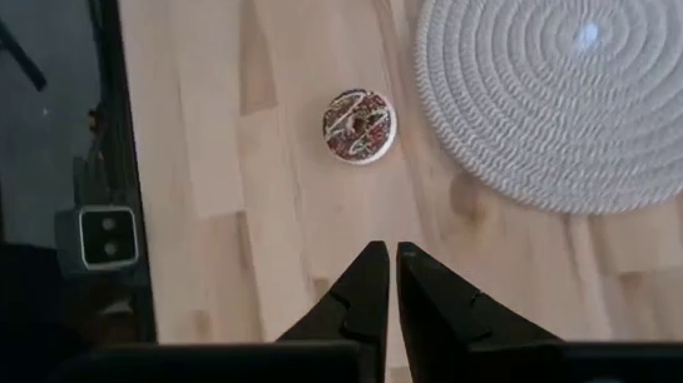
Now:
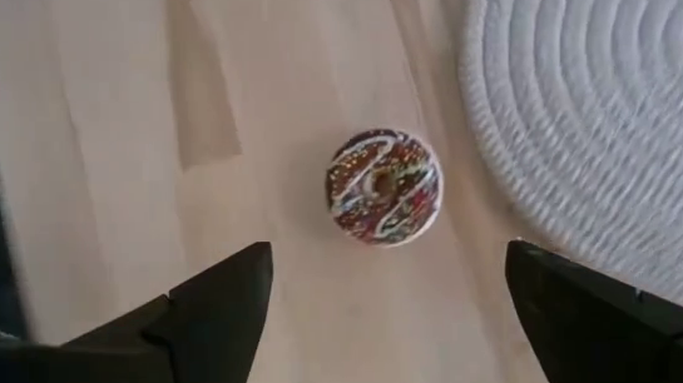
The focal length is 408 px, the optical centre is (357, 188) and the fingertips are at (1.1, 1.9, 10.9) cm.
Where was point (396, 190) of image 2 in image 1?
[365, 127]
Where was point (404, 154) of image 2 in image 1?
[369, 103]
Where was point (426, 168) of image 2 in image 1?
[383, 112]
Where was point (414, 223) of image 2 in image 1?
[373, 146]
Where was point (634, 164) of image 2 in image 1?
[517, 115]
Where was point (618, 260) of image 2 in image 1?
[505, 177]
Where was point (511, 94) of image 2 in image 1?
[443, 69]
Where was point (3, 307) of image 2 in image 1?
[133, 200]
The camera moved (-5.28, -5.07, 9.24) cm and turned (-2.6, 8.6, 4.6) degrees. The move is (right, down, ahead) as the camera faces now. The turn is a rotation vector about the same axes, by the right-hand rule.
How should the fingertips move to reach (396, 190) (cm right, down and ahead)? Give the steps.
Same point in image 1: (365, 127)
Lens distortion: small
Without the rotation = (365, 127) rotated by (2.6, -8.6, -4.6) degrees = (298, 109)
Parallax in x = 298 - 396 = -98 px
Pixels from centre = 298 - 357 = -59 px
Depth = (focal length * move right - pixels from centre * move ahead) / parallax = (408 * (-5.28) - (-59) * 9.24) / (-98) = (-2154.24 - (-545.16)) / (-98) = -1609.08 / (-98) = 16.4 cm
Right of the camera = (x - centre x) * depth / focal length = (396 - 357) * 16.4 / 408 = 1.6 cm
Down from the camera = (y - centre y) * depth / focal length = (190 - 188) * 16.4 / 408 = 0.1 cm
From the fingertips = (right, down, depth) - fingertips = (1.6, 0.1, 16.4) - (1.1, 1.9, 10.9) = (0.5, -1.8, 5.5) cm
Would the fingertips close on that exact spot? no
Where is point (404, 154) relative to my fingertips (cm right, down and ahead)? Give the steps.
Same point in image 1: (369, 103)
Lens distortion: small
Without the rotation = (369, 103) rotated by (2.6, -8.6, -4.6) degrees = (300, 84)
Parallax in x = 300 - 404 = -104 px
Pixels from centre = 300 - 357 = -57 px
Depth = (focal length * move right - pixels from centre * move ahead) / parallax = (408 * (-5.28) - (-57) * 9.24) / (-104) = (-2154.24 - (-526.68)) / (-104) = -1627.56 / (-104) = 15.6 cm
Right of the camera = (x - centre x) * depth / focal length = (404 - 357) * 15.6 / 408 = 1.8 cm
Down from the camera = (y - centre y) * depth / focal length = (154 - 188) * 15.6 / 408 = -1.3 cm
From the fingertips = (right, down, depth) - fingertips = (1.8, -1.3, 15.6) - (1.1, 1.9, 10.9) = (0.7, -3.2, 4.7) cm
Would the fingertips close on that exact spot? no
